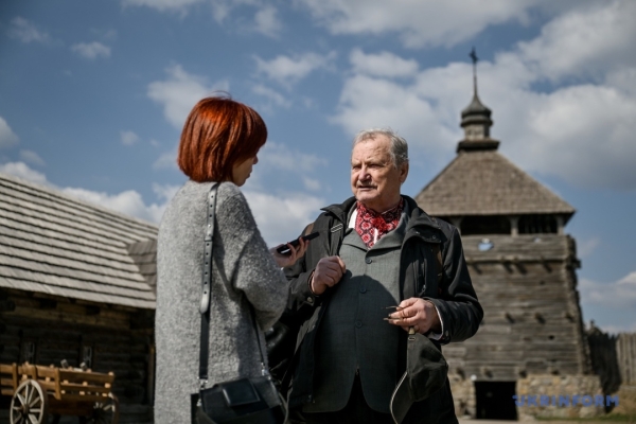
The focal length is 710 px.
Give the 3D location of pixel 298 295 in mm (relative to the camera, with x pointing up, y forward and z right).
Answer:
(-362, 3092, -85)

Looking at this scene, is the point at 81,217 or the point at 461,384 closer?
the point at 81,217

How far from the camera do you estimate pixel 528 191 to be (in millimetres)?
24234

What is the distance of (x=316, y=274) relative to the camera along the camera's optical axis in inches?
119

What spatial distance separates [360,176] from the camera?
323cm

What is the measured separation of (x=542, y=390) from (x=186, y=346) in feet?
71.2

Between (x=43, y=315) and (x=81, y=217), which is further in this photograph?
(x=81, y=217)

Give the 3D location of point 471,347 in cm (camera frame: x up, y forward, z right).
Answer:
(-432, 2272, 489)

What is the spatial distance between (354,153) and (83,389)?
261 inches

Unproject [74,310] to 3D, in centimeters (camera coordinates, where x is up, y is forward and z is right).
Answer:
(-166, 1207, -413)

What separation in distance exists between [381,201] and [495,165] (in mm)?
23066

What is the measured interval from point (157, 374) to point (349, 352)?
99 cm

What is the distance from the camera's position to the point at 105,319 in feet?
42.2

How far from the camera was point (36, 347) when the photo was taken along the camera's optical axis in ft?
37.0

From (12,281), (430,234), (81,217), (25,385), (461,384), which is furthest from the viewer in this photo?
(461,384)

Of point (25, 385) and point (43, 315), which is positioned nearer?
point (25, 385)

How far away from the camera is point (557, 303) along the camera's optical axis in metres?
22.9

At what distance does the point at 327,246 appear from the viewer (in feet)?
10.7

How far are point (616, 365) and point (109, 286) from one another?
58.2 feet

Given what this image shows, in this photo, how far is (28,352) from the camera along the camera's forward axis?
11.2 m

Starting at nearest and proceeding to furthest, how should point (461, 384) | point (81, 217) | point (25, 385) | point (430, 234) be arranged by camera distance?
point (430, 234)
point (25, 385)
point (81, 217)
point (461, 384)

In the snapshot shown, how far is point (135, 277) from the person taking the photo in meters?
14.0

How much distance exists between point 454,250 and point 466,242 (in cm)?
2103
